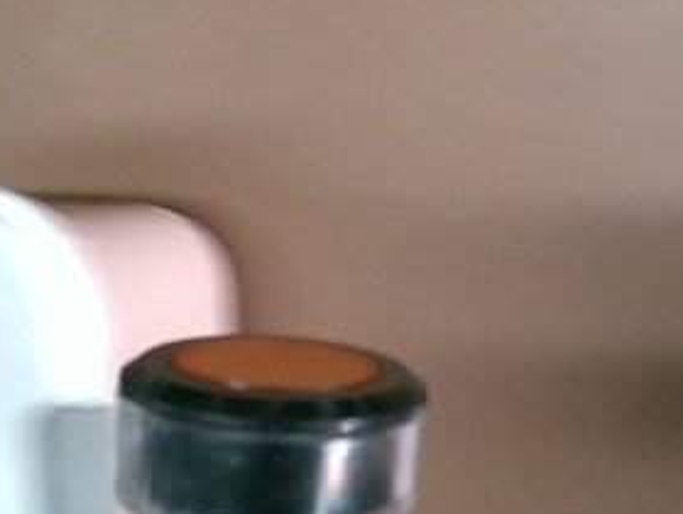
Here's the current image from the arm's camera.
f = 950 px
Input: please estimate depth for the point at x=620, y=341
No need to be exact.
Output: 44 centimeters
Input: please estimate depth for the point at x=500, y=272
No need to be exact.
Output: 46 centimeters
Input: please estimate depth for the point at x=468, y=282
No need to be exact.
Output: 46 centimeters
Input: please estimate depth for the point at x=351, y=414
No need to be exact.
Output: 11 centimeters
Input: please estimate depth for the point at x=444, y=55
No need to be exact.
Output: 45 centimeters
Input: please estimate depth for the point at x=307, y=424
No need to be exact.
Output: 10 centimeters
